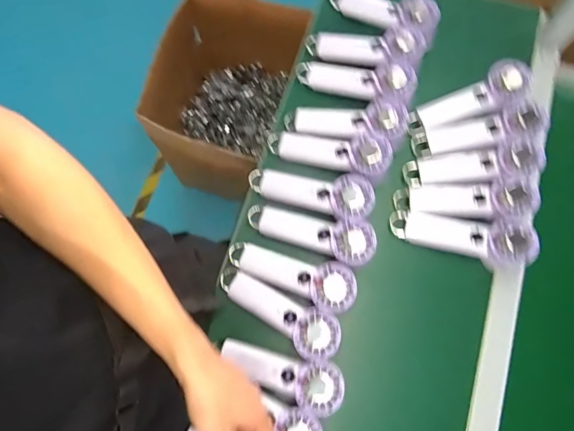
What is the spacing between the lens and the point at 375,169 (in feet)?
2.04

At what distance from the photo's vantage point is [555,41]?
72.8 centimetres

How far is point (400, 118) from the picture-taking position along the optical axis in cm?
64.4

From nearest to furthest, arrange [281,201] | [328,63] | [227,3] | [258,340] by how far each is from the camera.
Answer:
[258,340], [281,201], [328,63], [227,3]

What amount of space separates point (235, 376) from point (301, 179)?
344 mm

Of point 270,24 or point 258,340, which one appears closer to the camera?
point 258,340

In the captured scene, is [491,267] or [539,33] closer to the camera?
[491,267]

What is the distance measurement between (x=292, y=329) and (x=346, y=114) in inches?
13.90

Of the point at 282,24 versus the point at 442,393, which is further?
the point at 282,24

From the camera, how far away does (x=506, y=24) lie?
75.4cm

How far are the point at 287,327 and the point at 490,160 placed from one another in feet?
1.31

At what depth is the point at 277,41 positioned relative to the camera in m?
1.34

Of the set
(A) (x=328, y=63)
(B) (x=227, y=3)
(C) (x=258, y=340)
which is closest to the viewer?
(C) (x=258, y=340)

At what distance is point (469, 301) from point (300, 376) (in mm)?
294

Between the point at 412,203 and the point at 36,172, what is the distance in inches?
20.20

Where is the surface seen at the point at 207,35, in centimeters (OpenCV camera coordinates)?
(-25.1, -56.7, 130.0)

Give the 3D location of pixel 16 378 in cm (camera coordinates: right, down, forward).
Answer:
(-16.5, 10.0, 25.2)

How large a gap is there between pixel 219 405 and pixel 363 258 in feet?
0.95

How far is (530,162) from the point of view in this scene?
61.8 cm

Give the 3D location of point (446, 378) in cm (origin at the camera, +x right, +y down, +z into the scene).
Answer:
(24.2, 24.8, 63.0)

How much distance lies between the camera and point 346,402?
0.69 m

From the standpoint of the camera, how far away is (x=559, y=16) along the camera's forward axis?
2.341 feet

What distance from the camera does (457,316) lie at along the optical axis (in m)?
0.65
